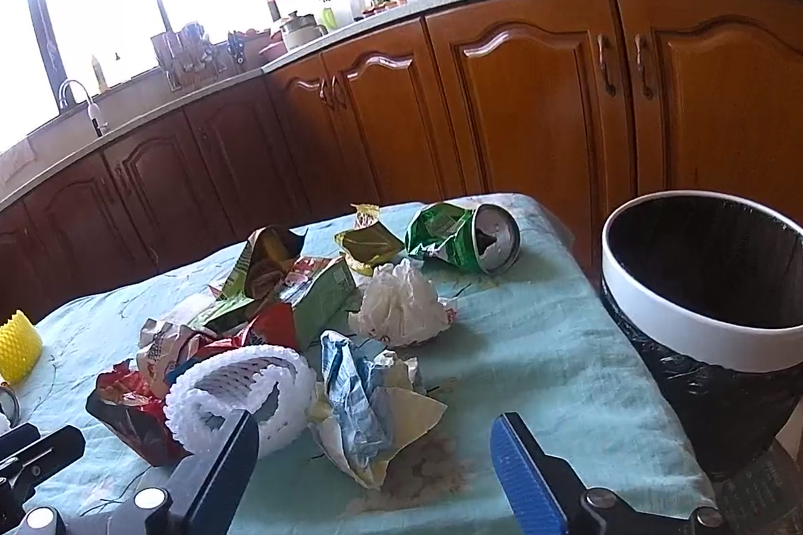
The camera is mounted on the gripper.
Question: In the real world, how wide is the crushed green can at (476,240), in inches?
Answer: Probably around 1.8 inches.

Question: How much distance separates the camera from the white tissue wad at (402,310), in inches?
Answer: Estimated at 9.7 inches.

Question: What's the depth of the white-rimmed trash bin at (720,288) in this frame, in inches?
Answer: 11.4 inches from the camera.

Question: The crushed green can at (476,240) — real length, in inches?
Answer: Around 3.7 inches long.

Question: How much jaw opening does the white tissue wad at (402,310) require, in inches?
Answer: It measures about 2.1 inches.

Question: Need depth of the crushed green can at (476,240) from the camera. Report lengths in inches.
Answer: Around 11.4 inches.

